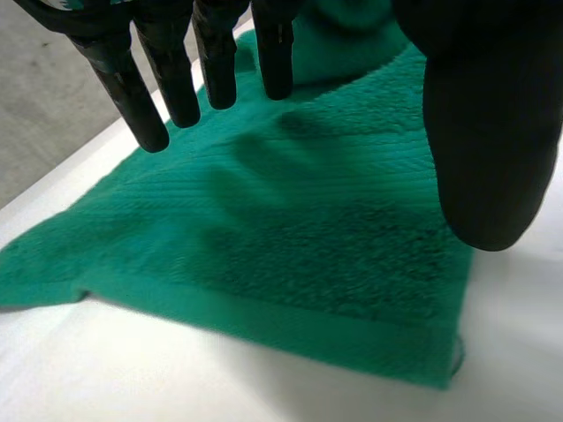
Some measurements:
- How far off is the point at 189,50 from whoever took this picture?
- 796 millimeters
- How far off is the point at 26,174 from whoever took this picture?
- 628 millimeters
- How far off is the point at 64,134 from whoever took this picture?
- 659 millimeters
